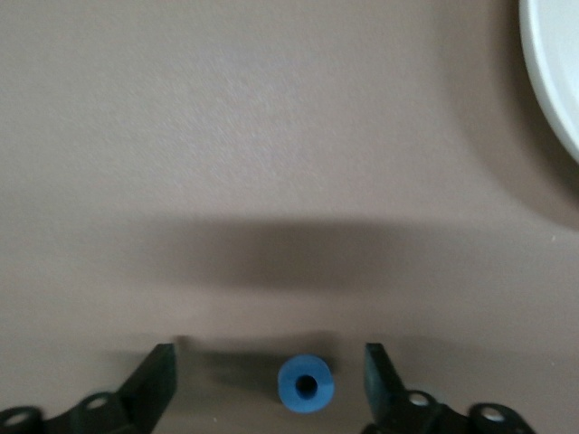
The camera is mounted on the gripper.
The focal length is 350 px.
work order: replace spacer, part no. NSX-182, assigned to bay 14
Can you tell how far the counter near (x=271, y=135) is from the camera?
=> 0.153 m
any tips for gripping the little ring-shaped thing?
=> close gently on its outer sides
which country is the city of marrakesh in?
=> marrakesh is in morocco.
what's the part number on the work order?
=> NSX-182
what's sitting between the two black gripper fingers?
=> a small blue ring-shaped object
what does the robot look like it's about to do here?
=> probably pick something up
